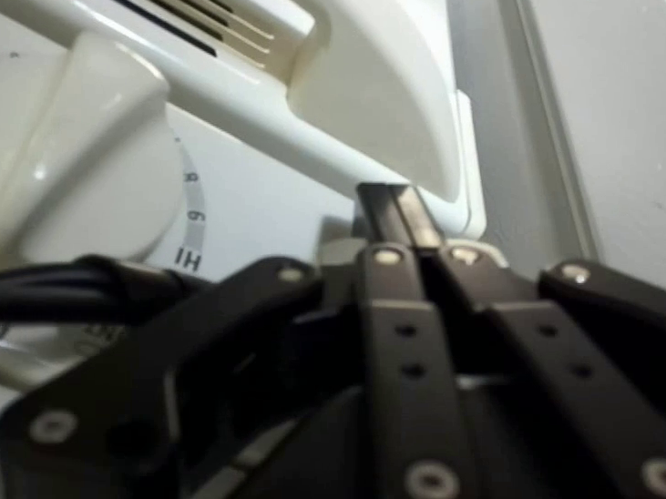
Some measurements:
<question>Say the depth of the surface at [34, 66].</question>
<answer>13.8 cm</answer>
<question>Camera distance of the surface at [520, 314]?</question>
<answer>10.6 cm</answer>
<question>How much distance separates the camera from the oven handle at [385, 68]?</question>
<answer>20.7 cm</answer>
